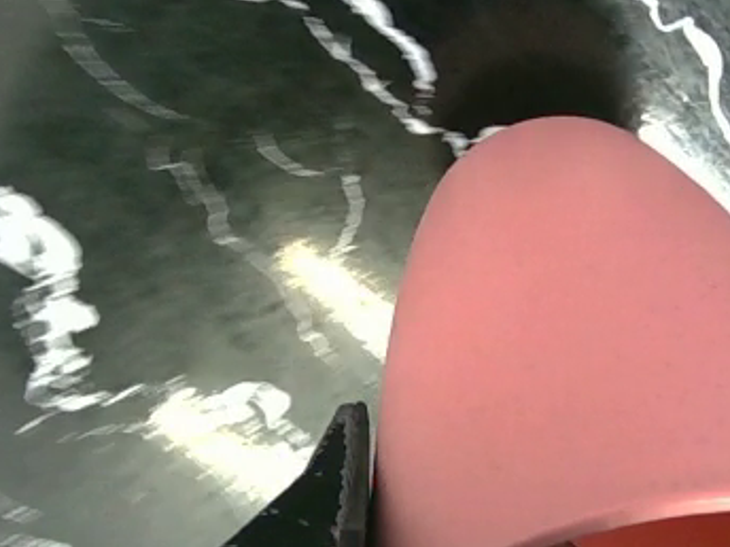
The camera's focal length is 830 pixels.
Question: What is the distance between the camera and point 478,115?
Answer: 0.191 metres

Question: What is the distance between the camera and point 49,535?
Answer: 0.264 metres

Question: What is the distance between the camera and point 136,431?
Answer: 0.242 metres

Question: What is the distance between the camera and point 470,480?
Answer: 0.091 metres

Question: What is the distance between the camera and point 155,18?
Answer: 0.188 metres

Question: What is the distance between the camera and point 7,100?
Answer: 0.200 metres

